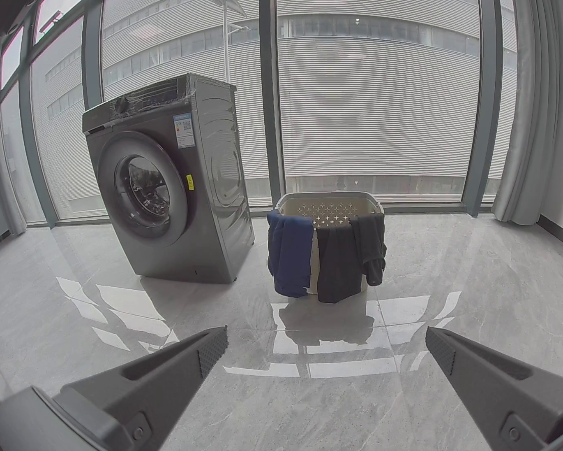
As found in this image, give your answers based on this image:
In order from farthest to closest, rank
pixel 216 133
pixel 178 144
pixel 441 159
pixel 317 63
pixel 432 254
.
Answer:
pixel 441 159 > pixel 317 63 > pixel 432 254 > pixel 216 133 > pixel 178 144

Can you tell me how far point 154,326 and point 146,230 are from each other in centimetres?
39.3

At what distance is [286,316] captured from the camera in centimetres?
76.4

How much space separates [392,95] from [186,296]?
160.8cm

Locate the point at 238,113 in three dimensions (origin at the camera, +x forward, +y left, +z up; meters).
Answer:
(1.302, 0.294, 0.716)

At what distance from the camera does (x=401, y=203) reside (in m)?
1.427

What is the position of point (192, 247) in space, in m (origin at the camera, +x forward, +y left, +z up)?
(0.872, 0.371, -0.092)

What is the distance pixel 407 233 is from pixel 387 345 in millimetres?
786

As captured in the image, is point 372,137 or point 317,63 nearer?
point 317,63

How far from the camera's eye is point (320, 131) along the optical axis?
130.4 centimetres

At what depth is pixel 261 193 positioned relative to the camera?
5.096 ft

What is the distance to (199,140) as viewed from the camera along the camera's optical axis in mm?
672

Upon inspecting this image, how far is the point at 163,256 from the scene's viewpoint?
36.70 inches

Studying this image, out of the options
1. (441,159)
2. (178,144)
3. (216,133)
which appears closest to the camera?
(178,144)

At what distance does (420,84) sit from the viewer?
1037 millimetres

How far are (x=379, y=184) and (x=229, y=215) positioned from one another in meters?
1.068

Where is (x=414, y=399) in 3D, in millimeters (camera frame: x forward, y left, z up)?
(409, -337, -481)

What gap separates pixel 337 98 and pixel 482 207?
1.417 metres

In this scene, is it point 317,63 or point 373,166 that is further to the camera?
point 373,166

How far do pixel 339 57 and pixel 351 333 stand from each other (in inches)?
57.43

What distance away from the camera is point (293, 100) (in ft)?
4.064

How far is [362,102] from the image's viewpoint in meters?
1.170
